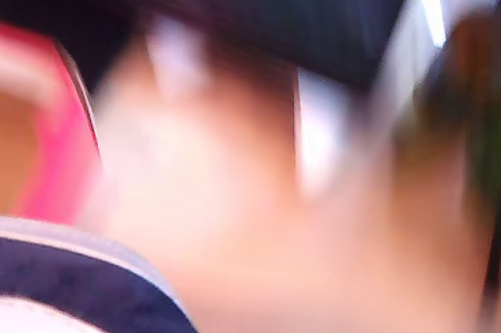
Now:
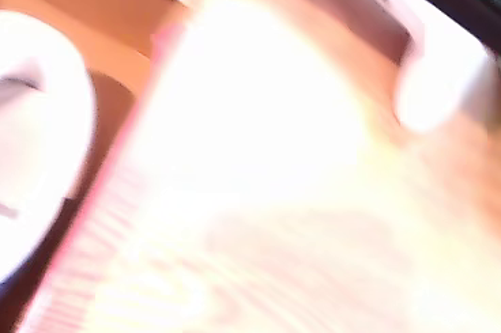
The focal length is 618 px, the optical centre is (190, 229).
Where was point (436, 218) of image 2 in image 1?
[353, 279]
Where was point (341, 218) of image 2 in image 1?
[262, 285]
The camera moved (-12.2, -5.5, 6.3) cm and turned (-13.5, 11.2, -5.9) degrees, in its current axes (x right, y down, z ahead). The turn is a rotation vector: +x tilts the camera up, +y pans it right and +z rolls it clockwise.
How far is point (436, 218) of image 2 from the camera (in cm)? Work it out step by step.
Match in image 1: (353, 279)
Lens distortion: small
Without the rotation = (353, 279) rotated by (13.5, -11.2, 5.9) degrees = (231, 143)
Shift in x = 231 - 436 = -205 px
Pixels from centre = 231 - 190 = 41 px
Depth = (focal length * move right - pixels from centre * move ahead) / shift = (618 * (-12.2) - 41 * 6.3) / (-205) = (-7539.6 - 258.3) / (-205) = -7797.9 / (-205) = 38.0 cm
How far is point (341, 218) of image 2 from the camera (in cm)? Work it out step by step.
Match in image 1: (262, 285)
Lens distortion: small
Without the rotation = (262, 285) rotated by (13.5, -11.2, 5.9) degrees = (142, 139)
Shift in x = 142 - 341 = -199 px
Pixels from centre = 142 - 190 = -48 px
Depth = (focal length * move right - pixels from centre * move ahead) / shift = (618 * (-12.2) - (-48) * 6.3) / (-199) = (-7539.6 - (-302.4)) / (-199) = -7237.2 / (-199) = 36.4 cm
